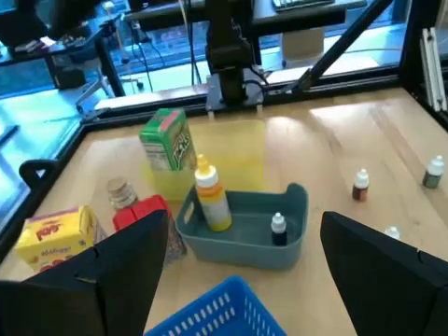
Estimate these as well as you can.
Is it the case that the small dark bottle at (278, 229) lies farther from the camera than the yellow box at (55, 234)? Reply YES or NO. YES.
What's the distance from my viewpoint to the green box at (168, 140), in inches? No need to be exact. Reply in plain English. The camera is separated from the green box at (168, 140) by 17 inches.
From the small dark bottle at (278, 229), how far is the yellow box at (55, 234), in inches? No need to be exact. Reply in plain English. In the real scene, the small dark bottle at (278, 229) and the yellow box at (55, 234) are separated by 10 inches, point to point.
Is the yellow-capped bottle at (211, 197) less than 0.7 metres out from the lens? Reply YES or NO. YES.
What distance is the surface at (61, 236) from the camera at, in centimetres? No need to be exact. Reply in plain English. From the viewpoint of this photo, the surface at (61, 236) is 30 centimetres away.
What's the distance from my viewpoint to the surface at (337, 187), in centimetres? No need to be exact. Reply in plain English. Seen from the camera, the surface at (337, 187) lies at a depth of 45 centimetres.
